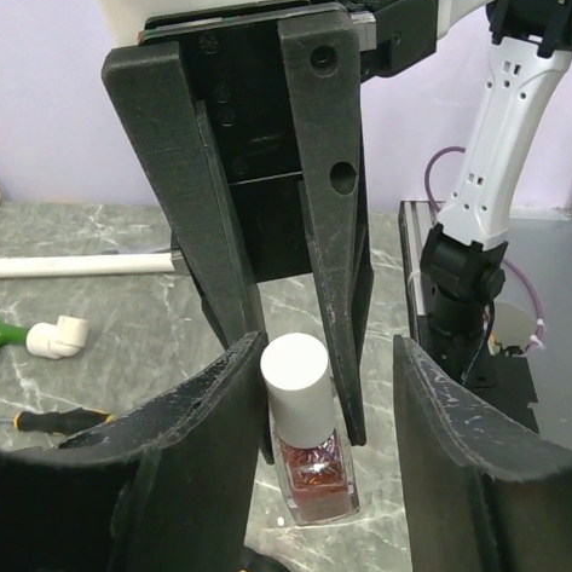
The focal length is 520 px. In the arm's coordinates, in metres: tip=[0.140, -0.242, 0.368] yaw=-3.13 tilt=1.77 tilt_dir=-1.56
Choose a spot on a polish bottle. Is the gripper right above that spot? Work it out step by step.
Polish bottle: pixel (308, 438)
Where the gripper would land: (331, 363)
Error right in the image ≈ -0.004 m
Error up in the image ≈ -0.026 m
Image right, in the arm's axes = (cos(yaw), sin(yaw)) = (cos(-3.13), sin(-3.13)) = (-1.000, -0.012)
Image up, in the arm's axes = (-sin(yaw), cos(yaw)) = (0.012, -1.000)
Move = error right · image right + error up · image up = -0.004 · (-1.000, -0.012) + (-0.026) · (0.012, -1.000) = (0.004, 0.026) m
New position = tip + move = (0.140, -0.242) + (0.004, 0.026) = (0.144, -0.216) m
Length of the move = √(0.004² + 0.026²) = 0.026 m
Lined up (within 0.02 m)? 0.026 ≥ 0.02, so no
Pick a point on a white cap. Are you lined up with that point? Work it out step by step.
White cap: pixel (294, 359)
Where the gripper would land: (331, 363)
Error right in the image ≈ -0.006 m
Error up in the image ≈ -0.023 m
Image right, in the arm's axes = (cos(yaw), sin(yaw)) = (cos(-3.13), sin(-3.13)) = (-1.000, -0.012)
Image up, in the arm's axes = (-sin(yaw), cos(yaw)) = (0.012, -1.000)
Move = error right · image right + error up · image up = -0.006 · (-1.000, -0.012) + (-0.023) · (0.012, -1.000) = (0.006, 0.023) m
New position = tip + move = (0.140, -0.242) + (0.006, 0.023) = (0.146, -0.219) m
Length of the move = √(0.006² + 0.023²) = 0.024 m
Lined up (within 0.02 m)? 0.024 ≥ 0.02, so no
